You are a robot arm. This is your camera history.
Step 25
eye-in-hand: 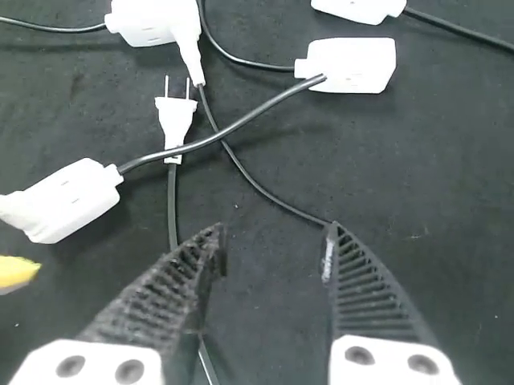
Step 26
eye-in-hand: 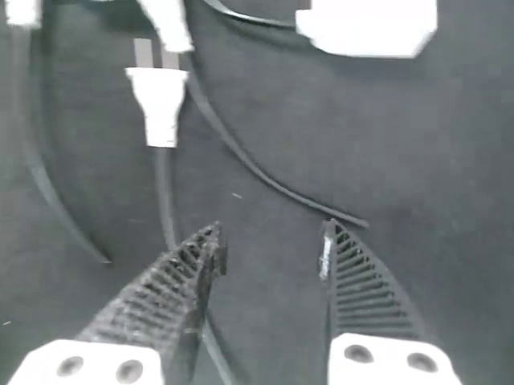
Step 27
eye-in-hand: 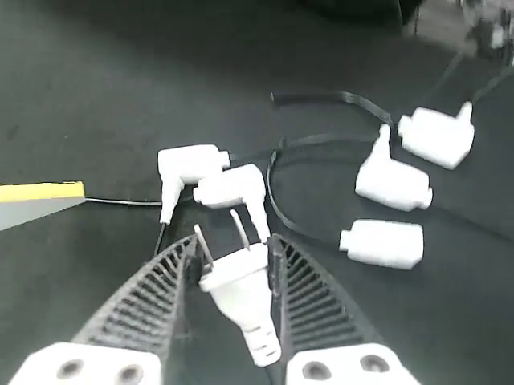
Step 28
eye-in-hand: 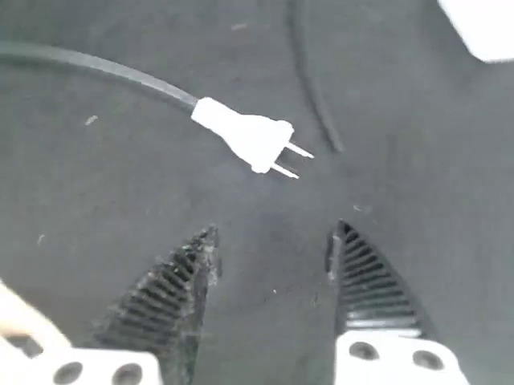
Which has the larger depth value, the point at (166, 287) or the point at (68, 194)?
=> The point at (68, 194).
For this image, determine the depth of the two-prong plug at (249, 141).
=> 6.4 inches.
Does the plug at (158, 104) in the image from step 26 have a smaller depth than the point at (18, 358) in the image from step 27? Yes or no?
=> Yes.
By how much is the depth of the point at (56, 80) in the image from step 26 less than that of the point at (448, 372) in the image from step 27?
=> 2.3 inches.
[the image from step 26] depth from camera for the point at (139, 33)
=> 7.6 inches.
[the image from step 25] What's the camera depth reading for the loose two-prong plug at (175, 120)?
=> 8.4 inches.
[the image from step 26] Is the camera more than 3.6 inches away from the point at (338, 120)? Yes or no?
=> Yes.
